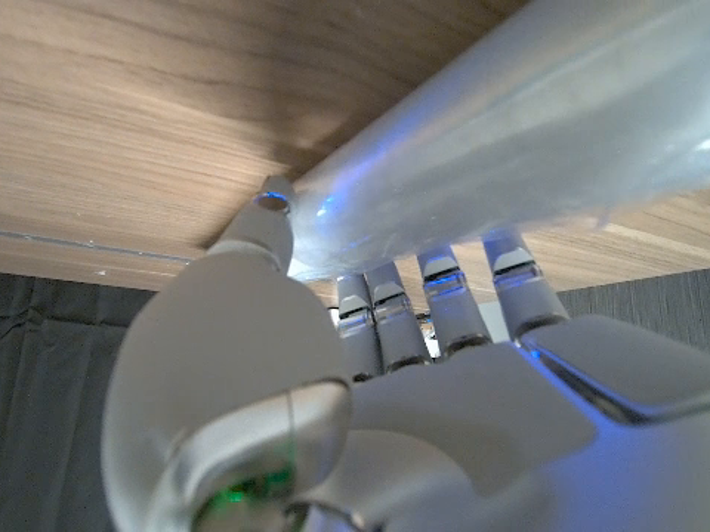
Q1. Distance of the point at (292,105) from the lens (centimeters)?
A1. 9.6 cm

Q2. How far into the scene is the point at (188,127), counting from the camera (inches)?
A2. 4.1 in

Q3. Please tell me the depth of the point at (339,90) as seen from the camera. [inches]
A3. 3.6 in

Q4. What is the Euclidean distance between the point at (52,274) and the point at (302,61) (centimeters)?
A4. 36.0 cm

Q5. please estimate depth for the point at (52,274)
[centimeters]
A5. 29.5 cm

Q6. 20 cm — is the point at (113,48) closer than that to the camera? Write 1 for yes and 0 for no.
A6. 1

